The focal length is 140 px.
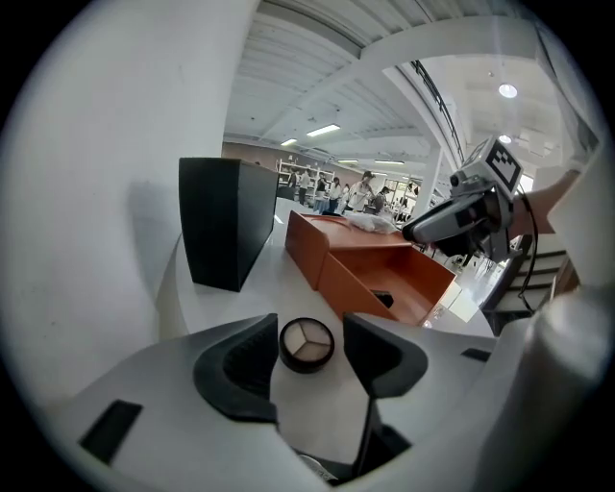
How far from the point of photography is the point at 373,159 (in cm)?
388.0

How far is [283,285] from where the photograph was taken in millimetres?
195

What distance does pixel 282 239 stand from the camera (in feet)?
1.107

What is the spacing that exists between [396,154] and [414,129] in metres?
1.547

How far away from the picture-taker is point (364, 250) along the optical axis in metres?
0.208

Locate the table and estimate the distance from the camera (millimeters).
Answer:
[279,288], 188 millimeters

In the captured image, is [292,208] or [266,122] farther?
[266,122]

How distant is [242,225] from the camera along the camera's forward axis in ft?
0.482

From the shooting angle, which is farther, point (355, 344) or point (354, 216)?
point (354, 216)

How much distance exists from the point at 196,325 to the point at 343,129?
4.365 metres

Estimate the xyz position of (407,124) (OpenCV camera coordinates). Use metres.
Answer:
(2.002, -2.438, 2.066)

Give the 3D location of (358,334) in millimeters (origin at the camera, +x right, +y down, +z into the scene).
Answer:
(28, 50, 70)

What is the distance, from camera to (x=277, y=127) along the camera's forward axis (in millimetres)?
3377

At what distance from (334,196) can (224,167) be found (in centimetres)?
430.0

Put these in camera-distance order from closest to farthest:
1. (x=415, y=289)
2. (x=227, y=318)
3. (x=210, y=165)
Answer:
1. (x=210, y=165)
2. (x=227, y=318)
3. (x=415, y=289)

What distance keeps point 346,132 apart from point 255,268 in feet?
14.389

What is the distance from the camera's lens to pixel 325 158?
4293mm

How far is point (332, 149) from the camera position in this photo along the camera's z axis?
4.214 meters
